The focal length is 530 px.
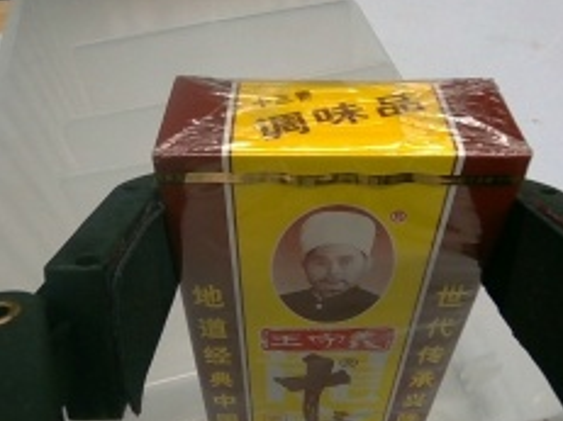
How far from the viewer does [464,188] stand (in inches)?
3.27

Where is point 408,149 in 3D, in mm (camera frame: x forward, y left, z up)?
(80, -19, 9)

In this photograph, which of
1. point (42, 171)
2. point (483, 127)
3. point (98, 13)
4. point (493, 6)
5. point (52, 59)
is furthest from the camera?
point (493, 6)

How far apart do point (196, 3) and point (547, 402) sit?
220 mm

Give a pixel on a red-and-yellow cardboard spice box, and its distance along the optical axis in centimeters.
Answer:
[339,278], 9.4 centimeters

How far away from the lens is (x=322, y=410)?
0.127 metres

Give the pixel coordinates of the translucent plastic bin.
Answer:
(166, 23)

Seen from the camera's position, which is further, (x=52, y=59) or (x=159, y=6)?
(x=159, y=6)

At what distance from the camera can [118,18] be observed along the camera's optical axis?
0.246m

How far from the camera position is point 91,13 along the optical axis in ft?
0.780

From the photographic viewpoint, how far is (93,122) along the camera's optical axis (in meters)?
0.189

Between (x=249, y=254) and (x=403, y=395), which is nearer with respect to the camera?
(x=249, y=254)

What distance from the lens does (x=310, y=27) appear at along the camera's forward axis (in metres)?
0.233

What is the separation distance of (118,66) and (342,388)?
0.170 meters

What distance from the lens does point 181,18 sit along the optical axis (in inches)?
9.93

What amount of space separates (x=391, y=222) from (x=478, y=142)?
0.73 inches

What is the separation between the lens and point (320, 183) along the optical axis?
0.270 feet

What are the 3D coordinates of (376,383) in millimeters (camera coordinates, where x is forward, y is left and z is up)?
(118, -21, -38)
